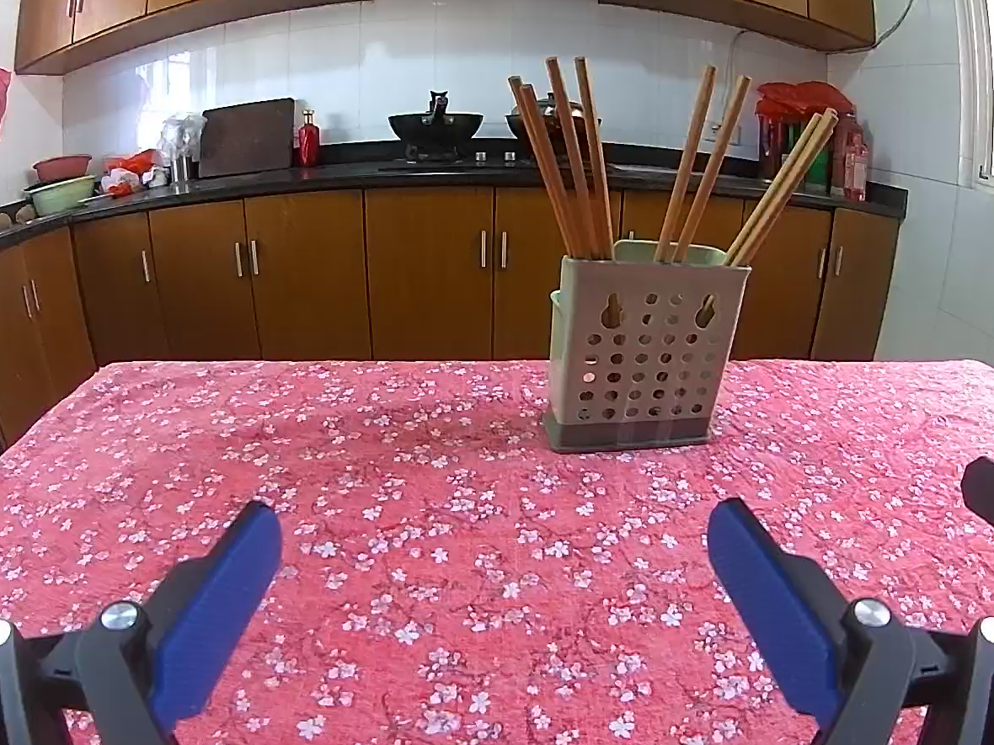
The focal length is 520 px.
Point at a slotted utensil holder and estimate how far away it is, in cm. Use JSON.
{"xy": [642, 332], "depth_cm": 33.3}
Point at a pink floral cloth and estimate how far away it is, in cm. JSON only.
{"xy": [492, 674], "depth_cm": 19.7}
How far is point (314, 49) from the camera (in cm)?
167.3
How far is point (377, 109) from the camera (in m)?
1.789
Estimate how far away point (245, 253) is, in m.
1.426
